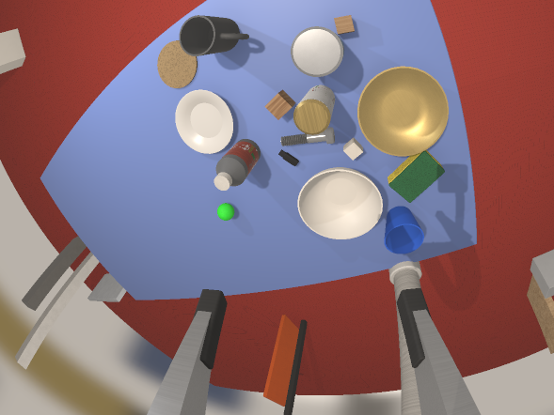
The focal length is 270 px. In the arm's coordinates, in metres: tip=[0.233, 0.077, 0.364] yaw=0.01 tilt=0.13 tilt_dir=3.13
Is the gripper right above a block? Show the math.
Block: at (353, 148)
Going straight down, the gripper lands at: (340, 100)
Error right in the image ≈ 0.027 m
Error up in the image ≈ -0.085 m
Image right, in the arm's axes = (cos(yaw), sin(yaw)) = (cos(0.01), sin(0.01)) = (1.000, 0.010)
Image up, in the arm's axes = (-sin(yaw), cos(yaw)) = (-0.010, 1.000)
Move = error right × image right + error up × image up = 0.027 × (1.000, 0.010) + (-0.085) × (-0.010, 1.000) = (0.028, -0.085) m
New position = tip + move = (0.233, 0.077) + (0.028, -0.085) = (0.261, -0.008) m
Length of the move = √(0.028² + (-0.085)²) = 0.089 m
Lined up (within 0.02 m)? 0.089 ≥ 0.02, so no
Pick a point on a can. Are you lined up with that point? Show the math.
Can: at (314, 110)
Going straight down, the gripper lands at: (340, 100)
Error right in the image ≈ -0.033 m
Error up in the image ≈ 0.014 m (measured in the arm's xy plane; from this camera angle, the point appears below the landing spot)
Image right, in the arm's axes = (cos(yaw), sin(yaw)) = (cos(0.01), sin(0.01)) = (1.000, 0.010)
Image up, in the arm's axes = (-sin(yaw), cos(yaw)) = (-0.010, 1.000)
Move = error right × image right + error up × image up = -0.033 × (1.000, 0.010) + 0.014 × (-0.010, 1.000) = (-0.033, 0.014) m
New position = tip + move = (0.233, 0.077) + (-0.033, 0.014) = (0.200, 0.091) m
Length of the move = √((-0.033)² + 0.014²) = 0.036 m
Lined up (within 0.02 m)? 0.036 ≥ 0.02, so no
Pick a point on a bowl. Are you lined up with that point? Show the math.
Bowl: at (403, 111)
Going straight down, the gripper lands at: (340, 100)
Error right in the image ≈ 0.117 m
Error up in the image ≈ -0.010 m
Image right, in the arm's axes = (cos(yaw), sin(yaw)) = (cos(0.01), sin(0.01)) = (1.000, 0.010)
Image up, in the arm's axes = (-sin(yaw), cos(yaw)) = (-0.010, 1.000)
Move = error right × image right + error up × image up = 0.117 × (1.000, 0.010) + (-0.010) × (-0.010, 1.000) = (0.117, -0.009) m
New position = tip + move = (0.233, 0.077) + (0.117, -0.009) = (0.350, 0.068) m
Length of the move = √(0.117² + (-0.009)²) = 0.117 m
Lined up (within 0.02 m)? 0.117 ≥ 0.02, so no
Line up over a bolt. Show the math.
Bolt: at (308, 138)
Going straight down, the gripper lands at: (340, 100)
Error right in the image ≈ -0.058 m
Error up in the image ≈ -0.069 m
Image right, in the arm's axes = (cos(yaw), sin(yaw)) = (cos(0.01), sin(0.01)) = (1.000, 0.010)
Image up, in the arm's axes = (-sin(yaw), cos(yaw)) = (-0.010, 1.000)
Move = error right × image right + error up × image up = -0.058 × (1.000, 0.010) + (-0.069) × (-0.010, 1.000) = (-0.057, -0.070) m
New position = tip + move = (0.233, 0.077) + (-0.057, -0.070) = (0.176, 0.007) m
Length of the move = √((-0.057)² + (-0.070)²) = 0.090 m
Lined up to begin with (within 0.02 m)? 0.090 ≥ 0.02, so no
